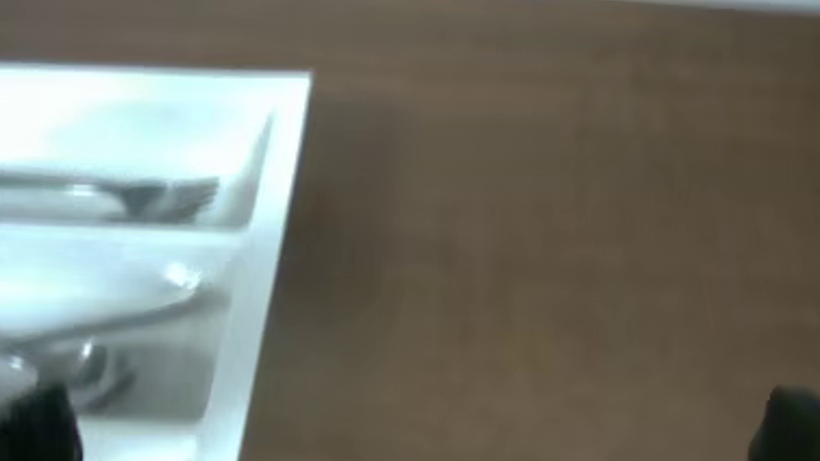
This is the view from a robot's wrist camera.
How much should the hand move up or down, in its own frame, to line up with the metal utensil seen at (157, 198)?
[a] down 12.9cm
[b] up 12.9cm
[a] down 12.9cm
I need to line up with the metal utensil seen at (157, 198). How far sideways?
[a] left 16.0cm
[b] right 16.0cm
[a] left 16.0cm
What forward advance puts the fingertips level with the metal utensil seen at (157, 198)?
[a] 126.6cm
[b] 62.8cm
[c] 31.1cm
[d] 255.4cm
[c] 31.1cm
